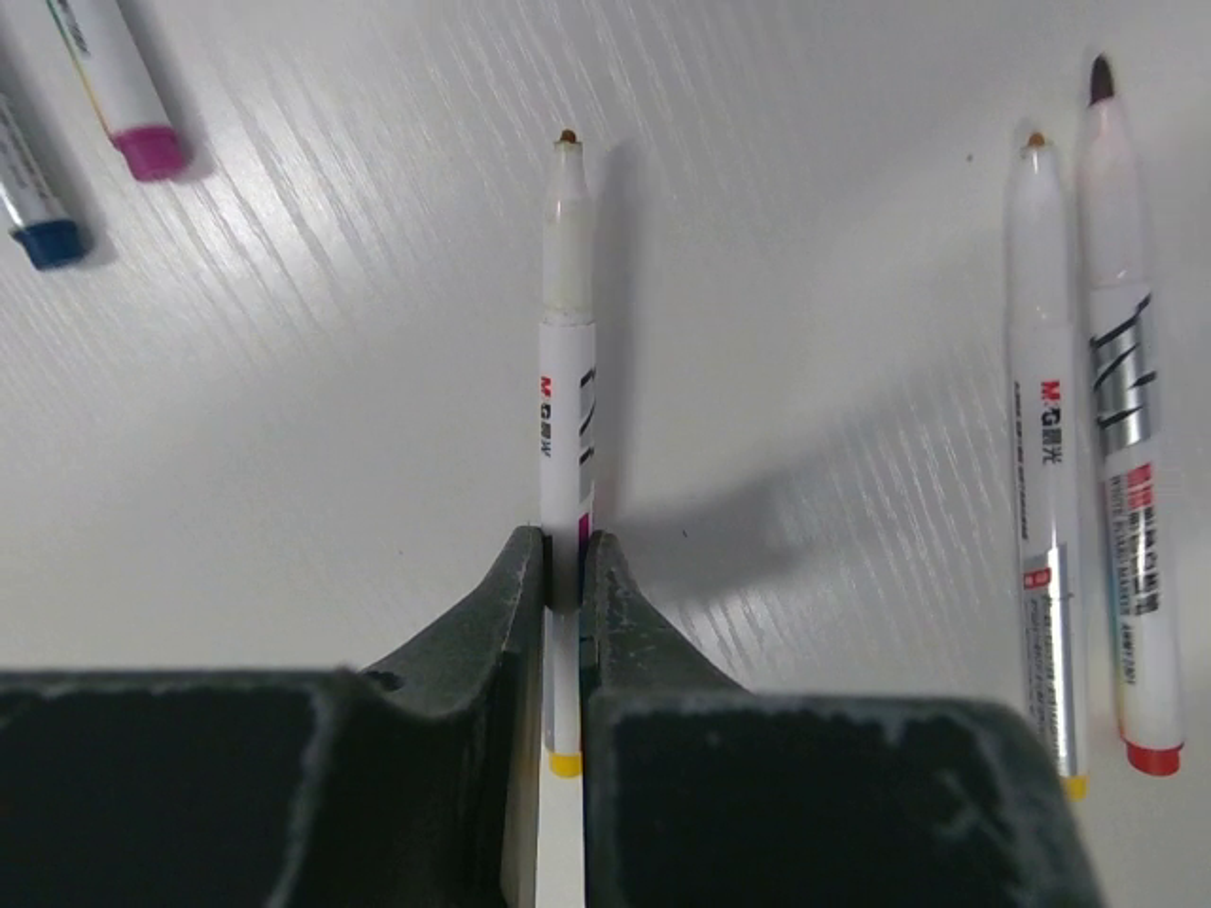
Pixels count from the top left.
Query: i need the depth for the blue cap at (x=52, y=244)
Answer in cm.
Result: 13.9 centimetres.
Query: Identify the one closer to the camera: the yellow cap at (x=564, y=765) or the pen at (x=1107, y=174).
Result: The yellow cap.
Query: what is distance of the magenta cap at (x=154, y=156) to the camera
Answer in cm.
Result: 13.1 centimetres.
